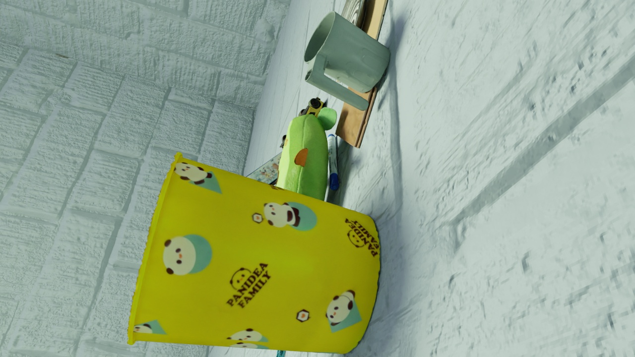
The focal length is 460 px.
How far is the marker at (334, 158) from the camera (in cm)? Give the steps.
Opposite edges: (331, 134), (334, 190)
Actual size across the view ≈ 10.3 cm
Size in the image = √((334 - 331)² + (190 - 134)²) = 56 px
Depth = focal length · actual size / size in the image = 460 · 10.3 / 56 = 84.6 cm
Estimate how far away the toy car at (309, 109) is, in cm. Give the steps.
Opposite edges: (321, 100), (279, 147)
Actual size across the view ≈ 14.1 cm
Size in the image = √((321 - 279)² + (147 - 100)²) = 63 px
Depth = focal length · actual size / size in the image = 460 · 14.1 / 63 = 103.0 cm
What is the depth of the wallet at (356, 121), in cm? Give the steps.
Opposite edges: (375, 87), (356, 147)
Actual size across the view ≈ 10.4 cm
Size in the image = √((375 - 356)² + (147 - 87)²) = 63 px
Depth = focal length · actual size / size in the image = 460 · 10.4 / 63 = 75.9 cm
